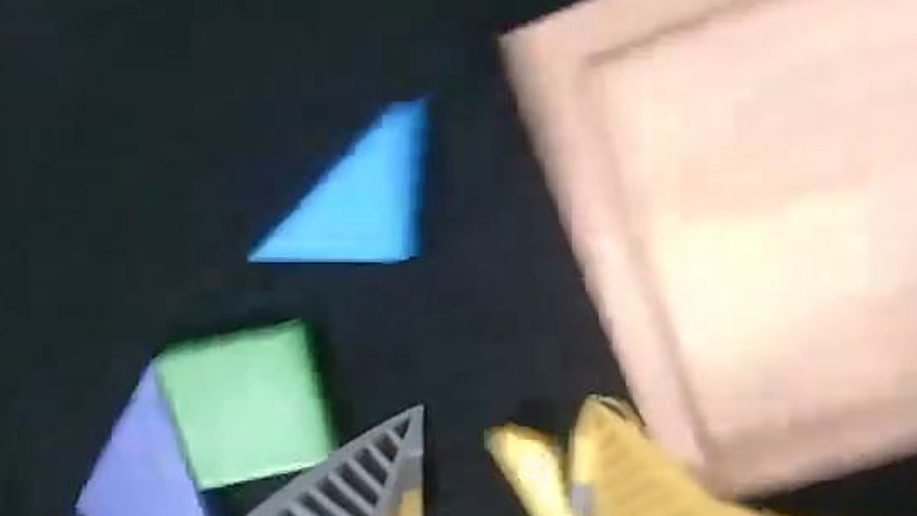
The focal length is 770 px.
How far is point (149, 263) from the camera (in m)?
0.182
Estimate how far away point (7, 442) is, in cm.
20.2
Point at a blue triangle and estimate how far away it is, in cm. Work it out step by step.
Position in the image: (356, 193)
Endpoints: (327, 171), (414, 254)
Apparent size = √((414 - 327)² + (254 - 171)²) = 120 px
Actual size ≈ 2.6 cm
Distance from the camera = focal length · actual size / apparent size = 770 · 2.6 / 120 = 16.7 cm
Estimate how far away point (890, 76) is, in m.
0.156
